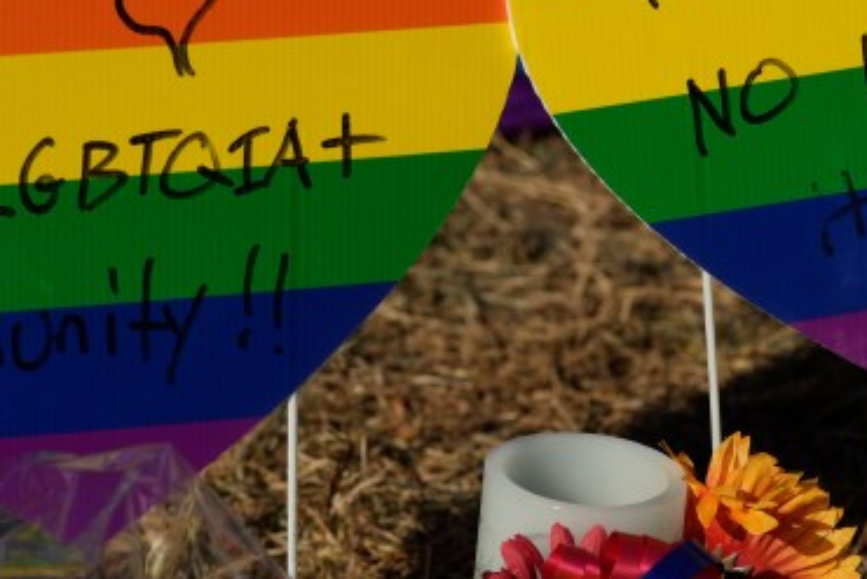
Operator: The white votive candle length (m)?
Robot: That's around 0.08 m.
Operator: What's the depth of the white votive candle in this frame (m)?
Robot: Maybe 1.52 m.
